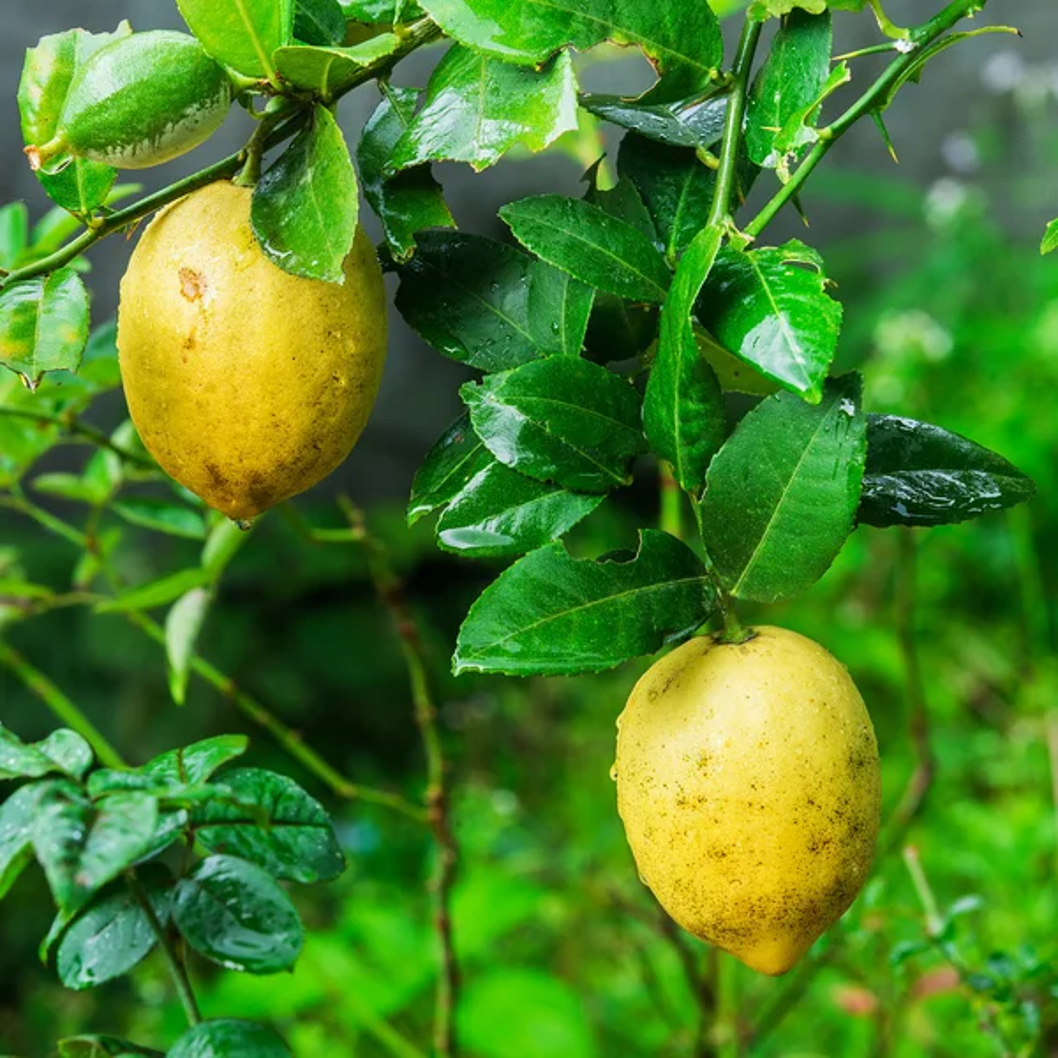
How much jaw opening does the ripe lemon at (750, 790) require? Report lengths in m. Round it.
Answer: Approximately 0.07m.
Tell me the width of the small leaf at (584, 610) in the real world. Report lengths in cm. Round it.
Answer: Approximately 4cm.
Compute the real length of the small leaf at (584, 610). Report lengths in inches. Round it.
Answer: Approximately 3in.
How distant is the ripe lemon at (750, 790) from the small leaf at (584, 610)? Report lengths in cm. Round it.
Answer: Approximately 6cm.
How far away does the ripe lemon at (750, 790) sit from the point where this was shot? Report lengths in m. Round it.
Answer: Approximately 0.54m.
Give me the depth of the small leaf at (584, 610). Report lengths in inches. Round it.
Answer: Approximately 21in.
